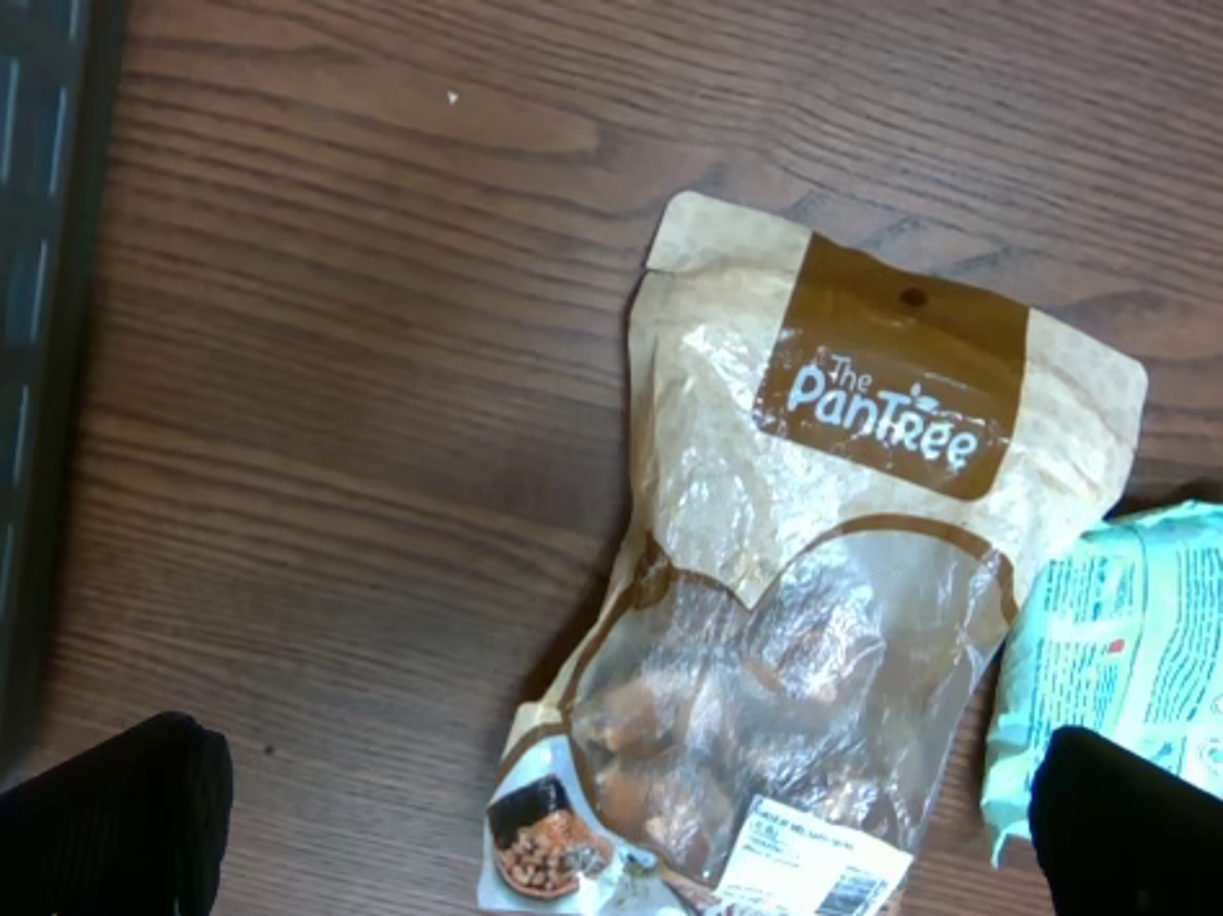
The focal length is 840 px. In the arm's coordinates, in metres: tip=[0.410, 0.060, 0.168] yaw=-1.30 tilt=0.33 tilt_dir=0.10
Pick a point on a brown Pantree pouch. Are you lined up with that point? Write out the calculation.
Brown Pantree pouch: pixel (885, 425)
Going straight down, the gripper lands at: (584, 502)
Gap right in the picture ≈ 0.082 m
Gap up in the picture ≈ 0.028 m
Picture right, in the arm's axes = (cos(yaw), sin(yaw)) = (cos(-1.30), sin(-1.30)) = (0.267, -0.964)
Picture up, in the arm's axes = (-sin(yaw), cos(yaw)) = (0.964, 0.267)
Move = gap right · picture right + gap up · picture up = 0.082 · (0.267, -0.964) + 0.028 · (0.964, 0.267) = (0.049, -0.072) m
Target = tip + move = (0.410, 0.060) + (0.049, -0.072) = (0.459, -0.012) m
Length of the move = √(0.049² + (-0.072)²) = 0.087 m
Lined up (within 0.02 m)? 0.087 ≥ 0.02, so no
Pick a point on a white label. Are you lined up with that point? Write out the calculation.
White label: pixel (815, 870)
Going straight down, the gripper lands at: (584, 502)
Gap right in the picture ≈ 0.068 m
Gap up in the picture ≈ -0.105 m
Picture right, in the arm's axes = (cos(yaw), sin(yaw)) = (cos(-1.30), sin(-1.30)) = (0.267, -0.964)
Picture up, in the arm's axes = (-sin(yaw), cos(yaw)) = (0.964, 0.267)
Move = gap right · picture right + gap up · picture up = 0.068 · (0.267, -0.964) + (-0.105) · (0.964, 0.267) = (-0.083, -0.094) m
Target = tip + move = (0.410, 0.060) + (-0.083, -0.094) = (0.327, -0.034) m
Length of the move = √((-0.083)² + (-0.094)²) = 0.125 m
Lined up (within 0.02 m)? 0.125 ≥ 0.02, so no
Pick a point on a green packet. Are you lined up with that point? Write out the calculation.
Green packet: pixel (1131, 637)
Going straight down, the gripper lands at: (584, 502)
Gap right in the picture ≈ 0.166 m
Gap up in the picture ≈ -0.037 m
Picture right, in the arm's axes = (cos(yaw), sin(yaw)) = (cos(-1.30), sin(-1.30)) = (0.267, -0.964)
Picture up, in the arm's axes = (-sin(yaw), cos(yaw)) = (0.964, 0.267)
Move = gap right · picture right + gap up · picture up = 0.166 · (0.267, -0.964) + (-0.037) · (0.964, 0.267) = (0.009, -0.170) m
Target = tip + move = (0.410, 0.060) + (0.009, -0.170) = (0.419, -0.110) m
Length of the move = √(0.009² + (-0.170)²) = 0.170 m
Lined up (within 0.02 m)? 0.170 ≥ 0.02, so no
